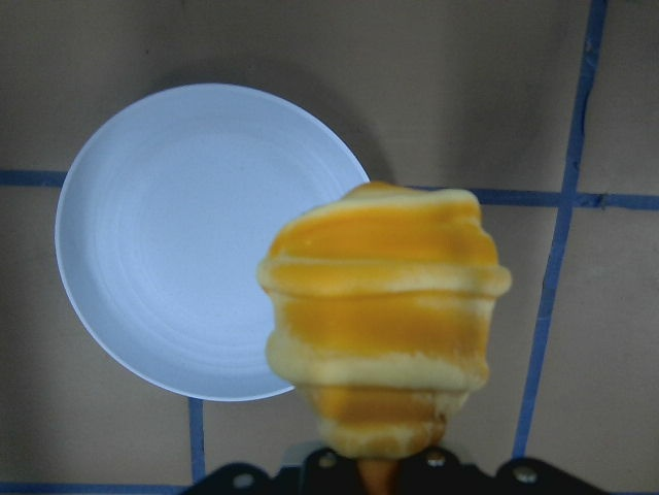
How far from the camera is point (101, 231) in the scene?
0.304 m

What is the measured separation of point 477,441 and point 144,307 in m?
0.265

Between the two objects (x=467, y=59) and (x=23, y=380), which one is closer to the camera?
(x=467, y=59)

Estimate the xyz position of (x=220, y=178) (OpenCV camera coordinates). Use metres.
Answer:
(-0.069, -0.044, 0.302)

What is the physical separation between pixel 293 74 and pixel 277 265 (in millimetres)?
195

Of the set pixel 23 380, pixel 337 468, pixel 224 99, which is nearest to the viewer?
pixel 337 468

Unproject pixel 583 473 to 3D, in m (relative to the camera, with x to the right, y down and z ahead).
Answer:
(0.200, 0.178, 0.377)

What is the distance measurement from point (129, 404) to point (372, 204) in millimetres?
301

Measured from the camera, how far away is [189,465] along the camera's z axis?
1.202 feet

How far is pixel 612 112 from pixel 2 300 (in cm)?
42.1

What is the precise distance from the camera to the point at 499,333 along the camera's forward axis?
0.340m

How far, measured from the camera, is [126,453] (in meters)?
0.363

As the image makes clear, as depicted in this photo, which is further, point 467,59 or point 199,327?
point 199,327

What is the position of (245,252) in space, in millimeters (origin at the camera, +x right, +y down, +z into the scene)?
(-57, 2, 318)

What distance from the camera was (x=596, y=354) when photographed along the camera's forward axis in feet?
1.137

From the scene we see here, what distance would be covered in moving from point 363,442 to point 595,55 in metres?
0.280

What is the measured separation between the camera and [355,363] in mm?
121

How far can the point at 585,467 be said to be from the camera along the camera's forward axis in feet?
1.232

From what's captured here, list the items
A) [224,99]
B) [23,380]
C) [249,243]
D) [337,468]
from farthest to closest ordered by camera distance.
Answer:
[23,380] > [249,243] > [224,99] > [337,468]

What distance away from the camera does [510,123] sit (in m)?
0.299

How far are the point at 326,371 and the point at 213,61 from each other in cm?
23.2

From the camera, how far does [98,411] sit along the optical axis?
35.3 cm

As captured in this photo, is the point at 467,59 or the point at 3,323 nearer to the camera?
the point at 467,59
